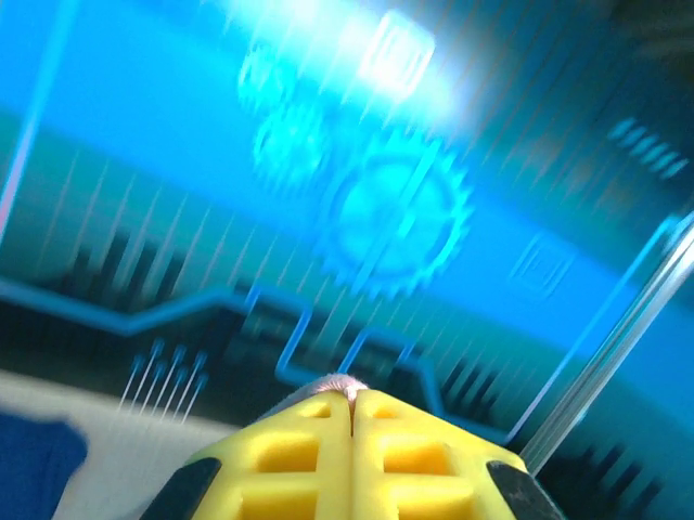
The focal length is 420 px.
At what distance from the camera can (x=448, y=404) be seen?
0.898 m

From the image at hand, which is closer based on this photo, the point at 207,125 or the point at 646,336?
the point at 207,125

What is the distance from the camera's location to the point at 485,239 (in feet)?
2.538

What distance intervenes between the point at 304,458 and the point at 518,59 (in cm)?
74.7

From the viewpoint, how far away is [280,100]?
24.03 inches

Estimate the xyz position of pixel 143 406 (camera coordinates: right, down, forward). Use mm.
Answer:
(-356, 258, 733)

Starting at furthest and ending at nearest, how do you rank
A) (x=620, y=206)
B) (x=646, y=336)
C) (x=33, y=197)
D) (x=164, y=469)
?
1. (x=646, y=336)
2. (x=620, y=206)
3. (x=164, y=469)
4. (x=33, y=197)

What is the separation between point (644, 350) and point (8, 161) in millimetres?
1174

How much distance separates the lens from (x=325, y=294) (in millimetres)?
740

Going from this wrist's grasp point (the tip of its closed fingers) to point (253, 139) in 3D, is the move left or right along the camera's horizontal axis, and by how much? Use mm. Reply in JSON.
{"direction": "left", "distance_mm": 139}

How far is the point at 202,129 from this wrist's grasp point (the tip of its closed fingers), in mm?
591

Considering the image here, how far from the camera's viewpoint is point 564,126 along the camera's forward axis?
0.726m

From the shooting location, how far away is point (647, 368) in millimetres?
861

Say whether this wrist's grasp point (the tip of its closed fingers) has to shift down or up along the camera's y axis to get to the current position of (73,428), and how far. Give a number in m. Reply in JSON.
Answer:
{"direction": "down", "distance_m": 0.209}

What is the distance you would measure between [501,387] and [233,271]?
0.625m

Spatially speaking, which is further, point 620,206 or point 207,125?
point 620,206

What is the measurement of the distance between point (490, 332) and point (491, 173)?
1.062 feet

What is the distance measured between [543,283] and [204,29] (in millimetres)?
738

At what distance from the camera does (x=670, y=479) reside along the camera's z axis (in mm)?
762

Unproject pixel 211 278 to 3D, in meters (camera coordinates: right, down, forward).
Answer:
(-0.218, 0.032, 0.683)

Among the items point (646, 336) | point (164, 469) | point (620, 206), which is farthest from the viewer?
point (646, 336)

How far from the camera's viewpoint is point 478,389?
0.902 m

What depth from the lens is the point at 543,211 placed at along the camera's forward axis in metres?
0.779

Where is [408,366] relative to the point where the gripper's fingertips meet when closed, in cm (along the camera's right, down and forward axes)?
(12.0, 17.9, 74.4)

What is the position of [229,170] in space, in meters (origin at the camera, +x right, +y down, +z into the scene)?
(-0.176, -0.133, 0.629)

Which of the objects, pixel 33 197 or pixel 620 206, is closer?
pixel 33 197

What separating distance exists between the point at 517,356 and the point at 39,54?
3.137 feet
